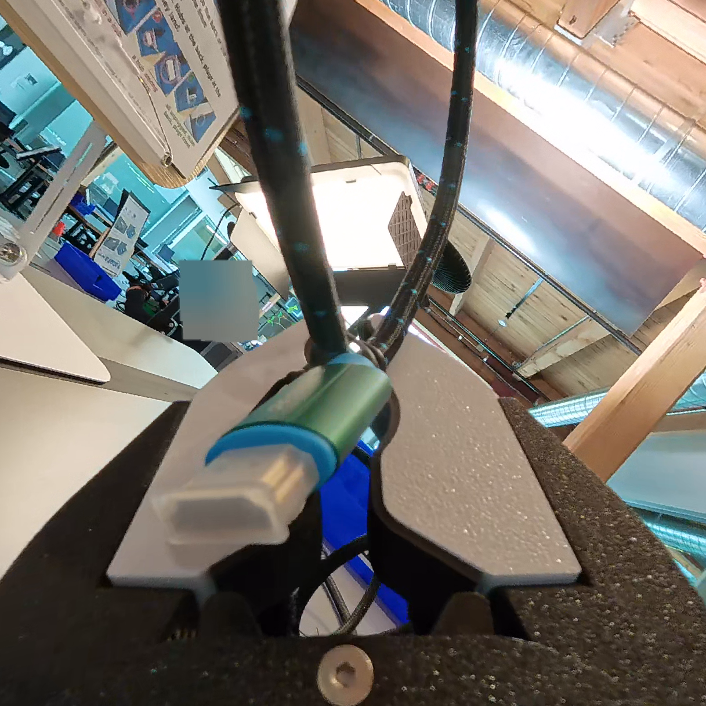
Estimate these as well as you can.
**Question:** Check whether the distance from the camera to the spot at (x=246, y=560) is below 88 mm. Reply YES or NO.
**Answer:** YES

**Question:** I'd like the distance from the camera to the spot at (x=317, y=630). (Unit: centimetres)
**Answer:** 30.2 cm

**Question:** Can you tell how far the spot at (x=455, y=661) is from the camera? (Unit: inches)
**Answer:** 2.0 in

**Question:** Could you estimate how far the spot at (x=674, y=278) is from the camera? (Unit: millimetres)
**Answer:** 2181 mm

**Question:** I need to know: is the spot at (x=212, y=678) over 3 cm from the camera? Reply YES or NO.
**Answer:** YES

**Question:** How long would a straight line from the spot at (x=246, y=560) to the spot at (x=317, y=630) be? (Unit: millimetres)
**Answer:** 282 mm

